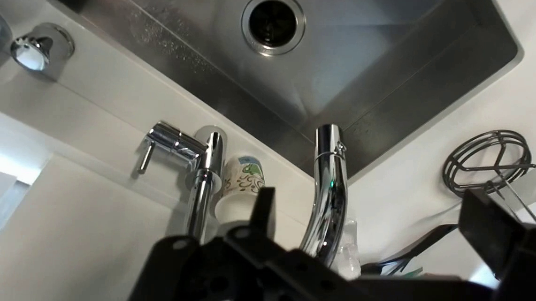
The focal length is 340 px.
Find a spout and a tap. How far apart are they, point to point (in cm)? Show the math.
Spout: at (320, 242), depth ≈ 26.9 cm
Tap: at (197, 151), depth ≈ 50.9 cm
Gap in the image plane ≈ 18.8 cm
Depth gap = 50.9 − 26.9 = 24.0 cm
Total distance = √(gap in the image plane² + depth gap²) = √(18.8² + 24.0²) = 30.5 cm
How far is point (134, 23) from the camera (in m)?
0.592
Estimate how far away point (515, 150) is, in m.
0.689
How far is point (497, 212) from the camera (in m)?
0.132
